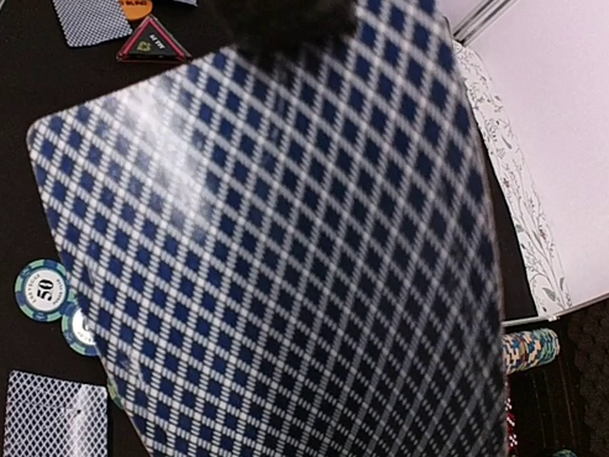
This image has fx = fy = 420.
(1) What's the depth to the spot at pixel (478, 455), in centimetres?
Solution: Close to 5.6 cm.
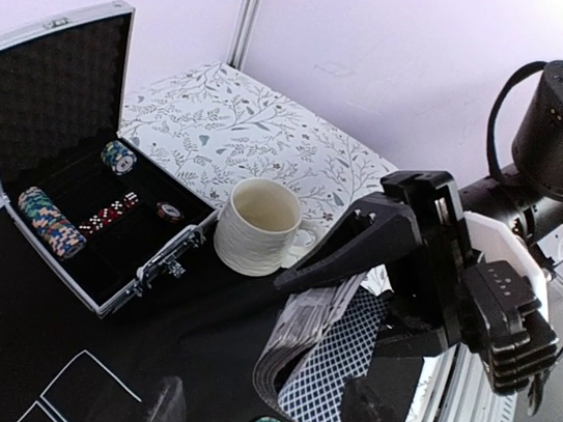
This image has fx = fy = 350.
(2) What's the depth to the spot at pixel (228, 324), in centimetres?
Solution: Close to 38.2 cm.
